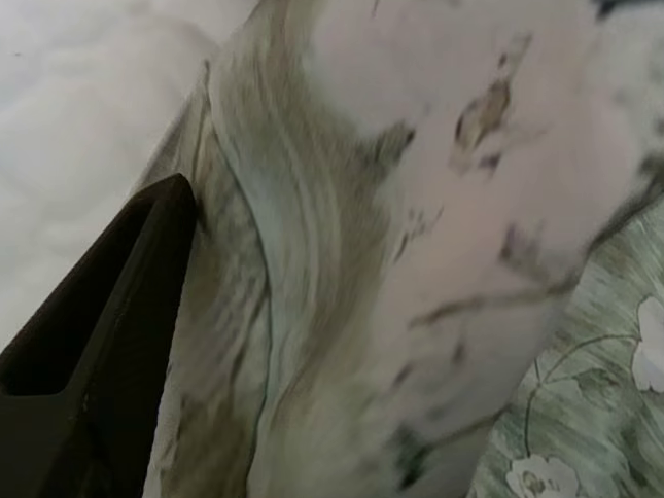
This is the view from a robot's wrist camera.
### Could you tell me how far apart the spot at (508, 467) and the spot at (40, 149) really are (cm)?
27.4cm

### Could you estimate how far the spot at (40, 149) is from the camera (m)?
0.337m

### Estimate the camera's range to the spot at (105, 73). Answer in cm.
34.0cm

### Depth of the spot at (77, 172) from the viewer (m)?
0.335m

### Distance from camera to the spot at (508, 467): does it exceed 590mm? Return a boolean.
false

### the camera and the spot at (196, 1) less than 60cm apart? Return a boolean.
true

